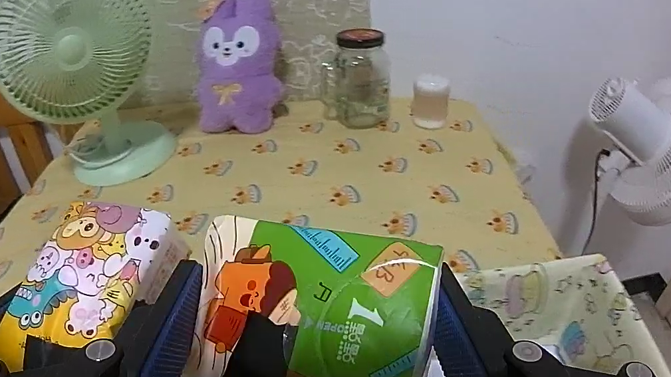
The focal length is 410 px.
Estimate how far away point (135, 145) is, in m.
0.583
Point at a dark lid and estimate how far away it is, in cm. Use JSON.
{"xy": [360, 39], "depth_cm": 55.6}
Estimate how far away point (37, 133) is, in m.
0.746
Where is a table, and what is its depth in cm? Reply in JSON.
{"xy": [447, 169], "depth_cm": 51.0}
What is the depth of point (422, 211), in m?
0.445
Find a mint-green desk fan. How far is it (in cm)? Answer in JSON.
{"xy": [75, 72], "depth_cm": 41.1}
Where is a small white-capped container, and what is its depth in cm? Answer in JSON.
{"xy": [429, 100], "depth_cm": 59.2}
